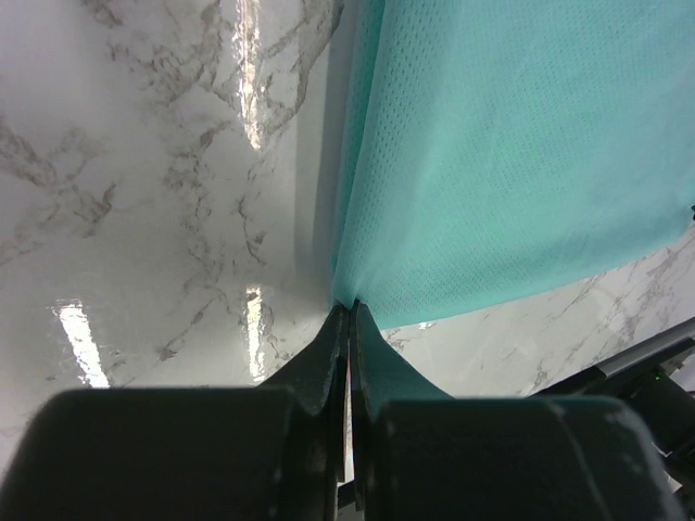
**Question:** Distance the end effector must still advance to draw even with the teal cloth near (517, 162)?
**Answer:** Estimated 4.4 centimeters.

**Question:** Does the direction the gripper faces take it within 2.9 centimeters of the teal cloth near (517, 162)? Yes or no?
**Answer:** No

